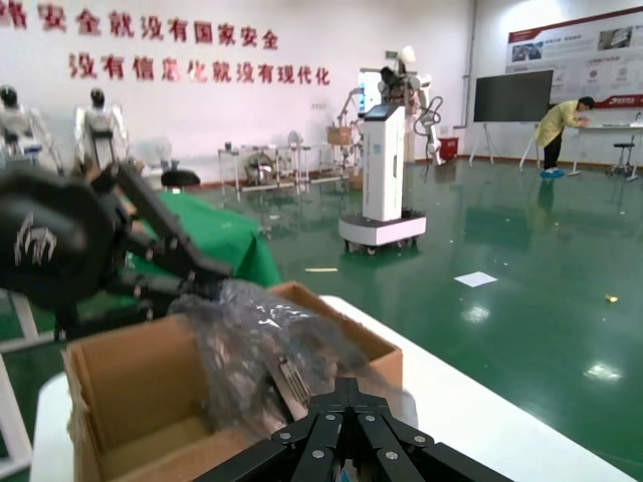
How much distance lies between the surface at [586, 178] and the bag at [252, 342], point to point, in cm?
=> 677.7
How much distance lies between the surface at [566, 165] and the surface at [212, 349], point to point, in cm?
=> 719.0
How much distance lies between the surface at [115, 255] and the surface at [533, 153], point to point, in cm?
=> 722.2
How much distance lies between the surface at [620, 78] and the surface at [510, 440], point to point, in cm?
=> 686.3
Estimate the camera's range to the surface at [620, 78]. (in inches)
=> 216.4
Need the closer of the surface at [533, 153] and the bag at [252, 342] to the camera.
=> bag at [252, 342]
